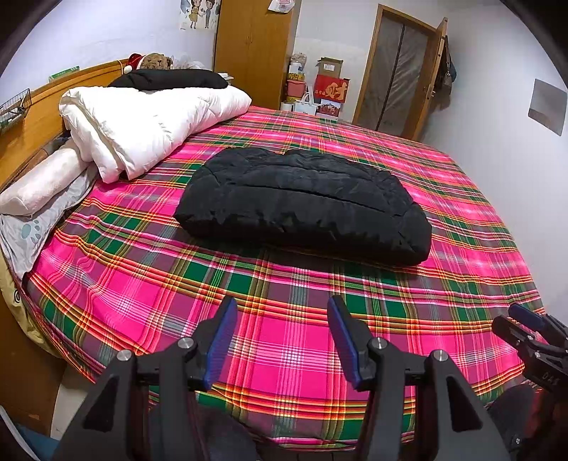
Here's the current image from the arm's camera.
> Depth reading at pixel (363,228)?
0.350 m
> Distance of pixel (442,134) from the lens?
1.799 m
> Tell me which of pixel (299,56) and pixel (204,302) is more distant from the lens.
Pixel (299,56)
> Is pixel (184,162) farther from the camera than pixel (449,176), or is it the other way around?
Pixel (449,176)
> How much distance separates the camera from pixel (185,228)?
0.374 m
